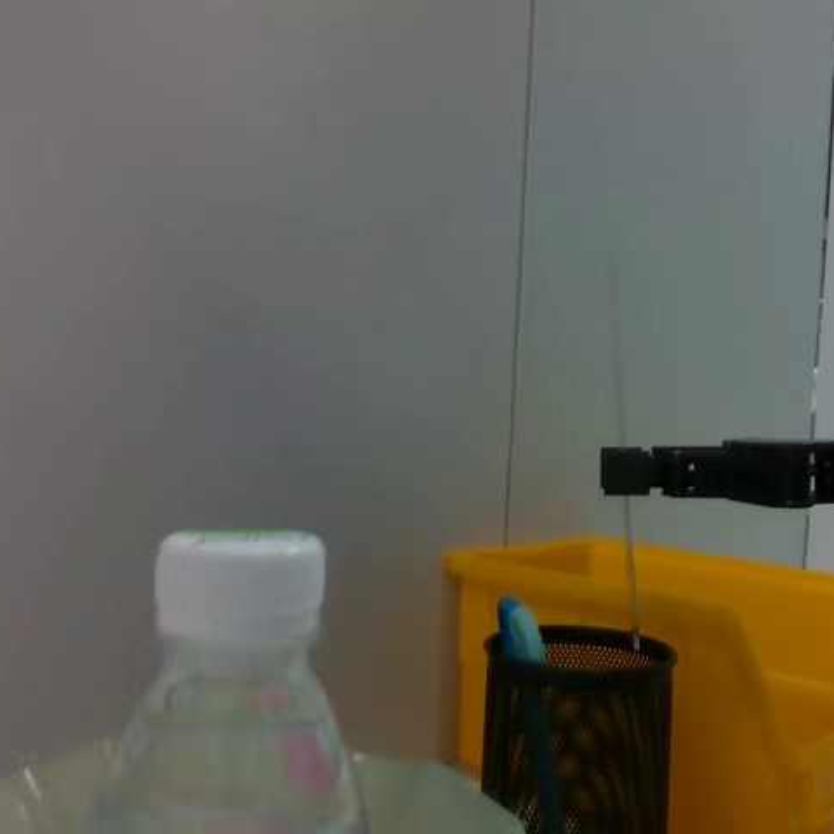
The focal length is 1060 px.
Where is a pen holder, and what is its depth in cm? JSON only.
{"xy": [575, 721], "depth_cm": 42.2}
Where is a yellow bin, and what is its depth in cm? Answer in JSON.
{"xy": [794, 702], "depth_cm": 58.6}
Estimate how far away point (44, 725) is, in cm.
42.2
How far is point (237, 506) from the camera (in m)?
0.48
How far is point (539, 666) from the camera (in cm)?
42.1
